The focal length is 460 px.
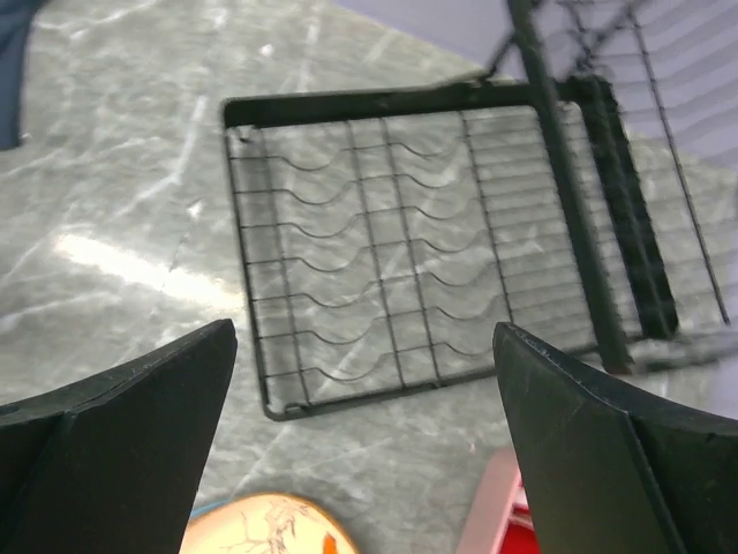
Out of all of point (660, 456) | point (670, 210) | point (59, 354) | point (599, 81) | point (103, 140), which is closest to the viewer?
point (660, 456)

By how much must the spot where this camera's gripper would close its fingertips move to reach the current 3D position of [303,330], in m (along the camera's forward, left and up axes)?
(0.297, 0.067, -0.037)

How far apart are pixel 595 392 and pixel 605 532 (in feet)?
0.077

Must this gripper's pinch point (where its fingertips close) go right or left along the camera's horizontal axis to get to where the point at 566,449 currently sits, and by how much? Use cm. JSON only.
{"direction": "right", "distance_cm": 4.3}

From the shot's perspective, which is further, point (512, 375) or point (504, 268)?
point (504, 268)

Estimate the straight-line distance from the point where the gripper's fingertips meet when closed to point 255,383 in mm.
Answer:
314

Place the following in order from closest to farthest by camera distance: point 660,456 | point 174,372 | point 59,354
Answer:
point 660,456, point 174,372, point 59,354

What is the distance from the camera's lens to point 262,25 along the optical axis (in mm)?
501

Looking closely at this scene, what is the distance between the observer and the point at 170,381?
10.4cm

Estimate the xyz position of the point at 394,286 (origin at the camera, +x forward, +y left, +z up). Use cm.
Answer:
(47.1, -1.8, -1.3)

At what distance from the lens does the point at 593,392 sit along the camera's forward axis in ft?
0.278

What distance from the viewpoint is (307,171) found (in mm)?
477

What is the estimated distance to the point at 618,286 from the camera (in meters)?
0.516

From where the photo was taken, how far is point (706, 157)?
57.0 cm

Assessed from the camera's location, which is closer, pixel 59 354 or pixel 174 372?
pixel 174 372

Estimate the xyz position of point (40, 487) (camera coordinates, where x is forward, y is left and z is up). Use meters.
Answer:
(0.065, 0.049, -0.031)

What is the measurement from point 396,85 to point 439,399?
34.9cm

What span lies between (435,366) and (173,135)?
357 mm

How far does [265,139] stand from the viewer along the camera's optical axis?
47.6 cm

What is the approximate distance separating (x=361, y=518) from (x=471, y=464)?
0.390 ft

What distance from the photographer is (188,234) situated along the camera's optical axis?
445 millimetres

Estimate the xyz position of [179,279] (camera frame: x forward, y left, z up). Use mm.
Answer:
(436, 192, -5)

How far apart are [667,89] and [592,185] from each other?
0.408 ft

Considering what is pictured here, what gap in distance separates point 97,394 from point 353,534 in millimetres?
403

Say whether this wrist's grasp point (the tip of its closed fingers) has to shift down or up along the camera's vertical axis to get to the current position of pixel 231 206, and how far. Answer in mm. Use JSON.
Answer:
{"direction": "up", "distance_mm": 88}

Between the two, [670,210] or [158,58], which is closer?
[158,58]

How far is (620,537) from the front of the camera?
73mm
